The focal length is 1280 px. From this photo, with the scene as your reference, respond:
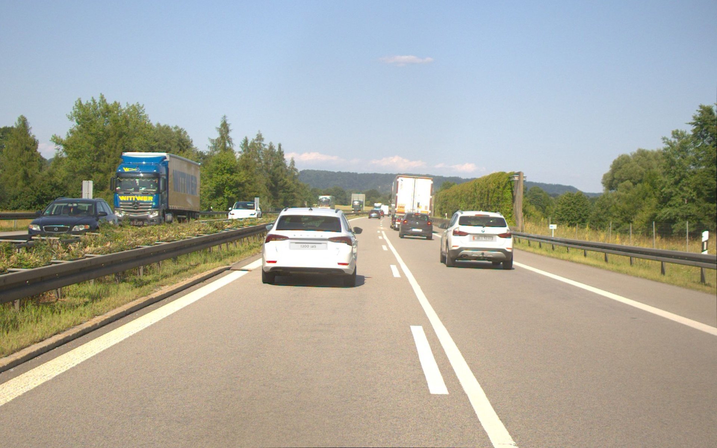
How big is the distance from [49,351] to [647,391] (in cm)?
569

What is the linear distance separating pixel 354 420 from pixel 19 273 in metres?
7.20

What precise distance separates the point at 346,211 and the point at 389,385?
11.4 m

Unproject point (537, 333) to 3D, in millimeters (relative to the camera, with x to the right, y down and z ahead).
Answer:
(2214, 1384, 15605)

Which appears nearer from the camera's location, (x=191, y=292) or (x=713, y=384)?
(x=713, y=384)

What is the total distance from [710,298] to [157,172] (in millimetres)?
49277

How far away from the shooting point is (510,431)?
8674mm

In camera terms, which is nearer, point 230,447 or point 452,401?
point 230,447

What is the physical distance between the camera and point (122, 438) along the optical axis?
26.9 ft

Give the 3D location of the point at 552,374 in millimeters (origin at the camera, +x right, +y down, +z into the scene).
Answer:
(1795, 1410, 11704)

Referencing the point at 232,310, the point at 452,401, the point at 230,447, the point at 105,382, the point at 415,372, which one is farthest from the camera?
the point at 232,310

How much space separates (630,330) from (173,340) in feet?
19.8

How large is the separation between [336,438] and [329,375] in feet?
10.1

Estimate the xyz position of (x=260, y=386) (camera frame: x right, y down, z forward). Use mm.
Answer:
(-785, 1373, 10564)

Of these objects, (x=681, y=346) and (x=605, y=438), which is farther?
(x=681, y=346)

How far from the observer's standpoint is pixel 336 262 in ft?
70.1

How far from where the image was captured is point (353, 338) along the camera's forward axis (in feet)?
47.9

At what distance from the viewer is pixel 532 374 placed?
38.2 feet

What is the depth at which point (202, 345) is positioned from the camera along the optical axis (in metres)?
13.5

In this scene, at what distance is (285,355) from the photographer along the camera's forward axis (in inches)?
502

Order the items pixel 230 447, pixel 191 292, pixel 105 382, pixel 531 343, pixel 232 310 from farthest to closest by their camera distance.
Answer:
pixel 191 292 > pixel 232 310 > pixel 531 343 > pixel 105 382 > pixel 230 447

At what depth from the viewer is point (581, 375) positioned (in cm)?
1171

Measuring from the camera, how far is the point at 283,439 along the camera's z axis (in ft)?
27.1
